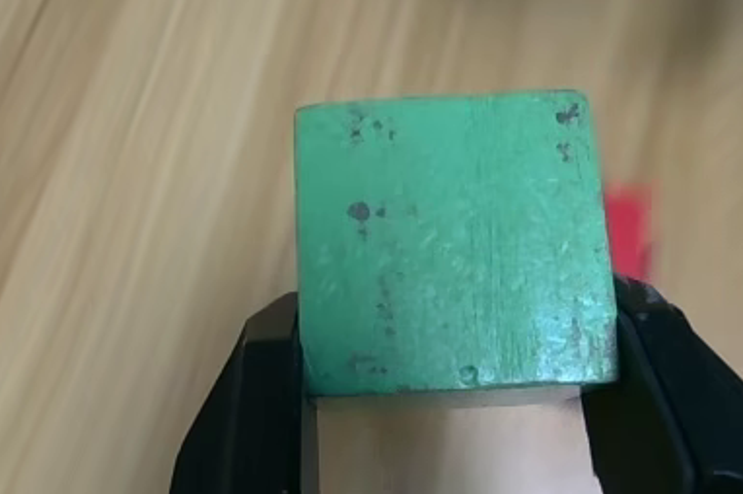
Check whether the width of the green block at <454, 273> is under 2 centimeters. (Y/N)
N
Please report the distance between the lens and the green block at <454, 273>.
Estimated at 11.2 centimeters.
